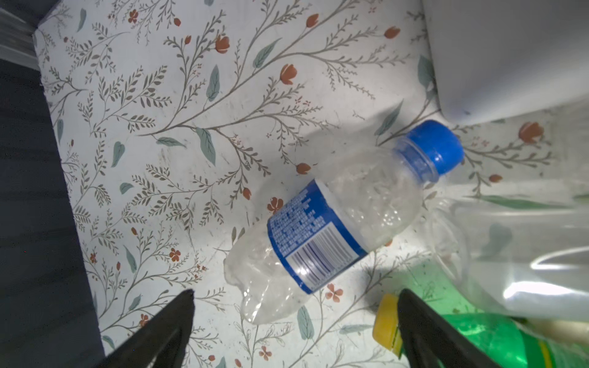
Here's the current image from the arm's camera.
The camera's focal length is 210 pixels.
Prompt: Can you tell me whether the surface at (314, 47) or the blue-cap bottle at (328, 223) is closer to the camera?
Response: the blue-cap bottle at (328, 223)

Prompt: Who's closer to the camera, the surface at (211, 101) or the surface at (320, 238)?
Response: the surface at (320, 238)

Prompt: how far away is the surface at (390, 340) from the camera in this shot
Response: approximately 12.7cm

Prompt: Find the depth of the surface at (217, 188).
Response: approximately 19.8cm

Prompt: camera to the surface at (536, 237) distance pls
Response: approximately 7.5cm

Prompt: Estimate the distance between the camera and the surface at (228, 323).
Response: approximately 19.8cm

